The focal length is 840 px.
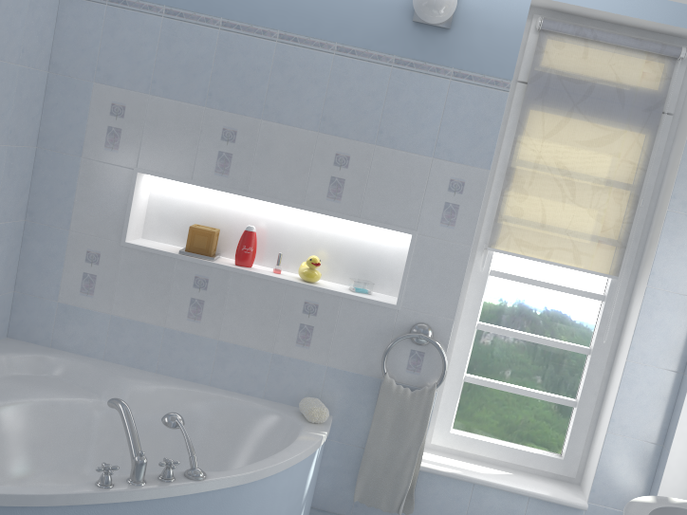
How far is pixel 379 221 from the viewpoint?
366 centimetres

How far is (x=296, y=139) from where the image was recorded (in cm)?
367

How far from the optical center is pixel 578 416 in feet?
12.5

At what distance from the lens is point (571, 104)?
3.67 meters

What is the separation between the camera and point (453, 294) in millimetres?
3651

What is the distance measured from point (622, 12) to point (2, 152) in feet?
8.59

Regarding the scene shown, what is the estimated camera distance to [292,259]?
3921mm

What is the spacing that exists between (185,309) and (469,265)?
4.27 ft

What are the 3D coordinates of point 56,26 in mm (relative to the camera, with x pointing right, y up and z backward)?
(-1245, 1005, -3747)

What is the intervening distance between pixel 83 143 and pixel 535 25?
2052 mm

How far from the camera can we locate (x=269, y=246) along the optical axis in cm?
393

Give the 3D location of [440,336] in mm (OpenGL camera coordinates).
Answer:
(428, -346, -3676)

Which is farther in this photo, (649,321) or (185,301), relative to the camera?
(185,301)

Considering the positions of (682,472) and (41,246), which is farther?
(41,246)

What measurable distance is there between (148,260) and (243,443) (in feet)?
3.02

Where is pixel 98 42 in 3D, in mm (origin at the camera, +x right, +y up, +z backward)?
(-1063, 934, -3733)

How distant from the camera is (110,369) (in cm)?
378

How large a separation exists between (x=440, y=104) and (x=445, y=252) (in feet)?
2.07

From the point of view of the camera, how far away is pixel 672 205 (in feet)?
11.5

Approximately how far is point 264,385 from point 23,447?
3.36 ft

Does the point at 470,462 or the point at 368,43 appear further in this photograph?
the point at 470,462
